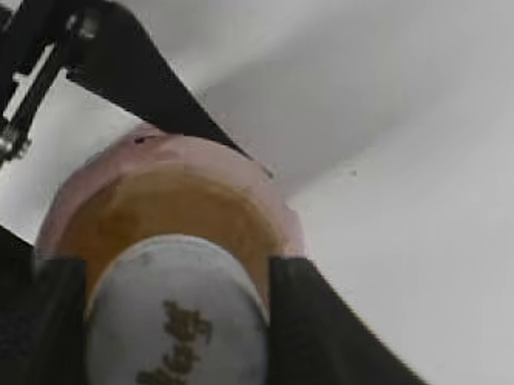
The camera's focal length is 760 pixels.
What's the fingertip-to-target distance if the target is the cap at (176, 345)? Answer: About 0.8 centimeters
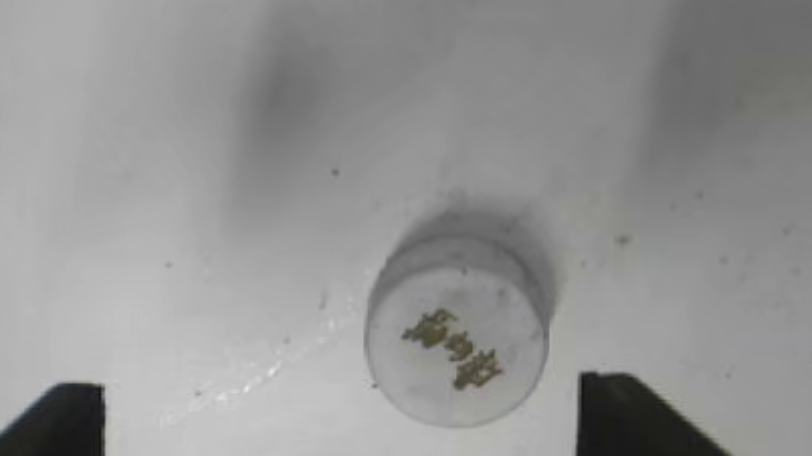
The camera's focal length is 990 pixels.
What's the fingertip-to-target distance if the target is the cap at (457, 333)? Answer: About 3.7 centimeters
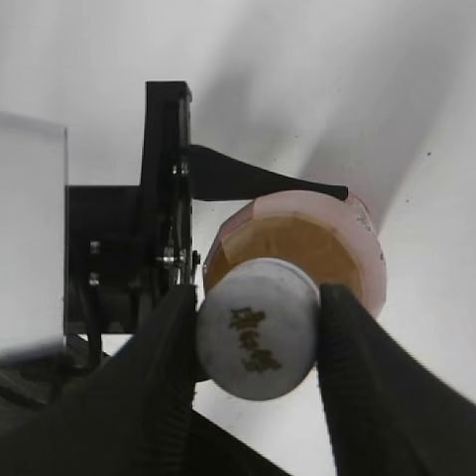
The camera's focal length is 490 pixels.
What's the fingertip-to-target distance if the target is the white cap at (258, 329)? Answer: About 1.6 centimeters
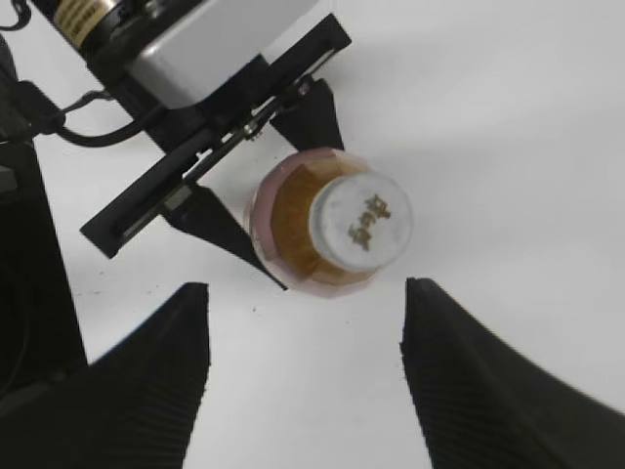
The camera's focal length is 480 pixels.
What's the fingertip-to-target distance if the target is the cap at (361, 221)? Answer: About 3.3 centimeters
